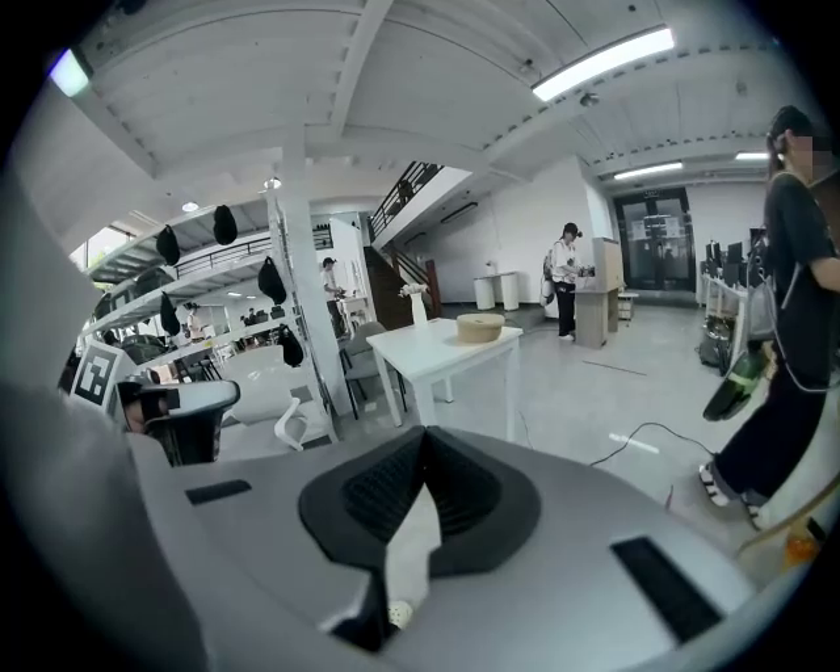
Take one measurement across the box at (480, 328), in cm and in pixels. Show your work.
Real size ~ 18.9 cm
Endpoints: (457, 328), (502, 328)
Size in pixels = 502 - 457 = 45 px
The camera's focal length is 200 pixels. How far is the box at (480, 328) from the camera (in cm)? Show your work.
Depth = focal length * real size / size in pixels = 200 * 18.9 / 45 = 84.0 cm
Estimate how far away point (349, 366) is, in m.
1.757
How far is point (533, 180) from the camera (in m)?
2.696
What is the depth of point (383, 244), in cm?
611.2
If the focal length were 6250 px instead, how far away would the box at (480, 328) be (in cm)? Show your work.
Depth = focal length * real size / size in pixels = 6250 * 18.9 / 45 = 2625.0 cm
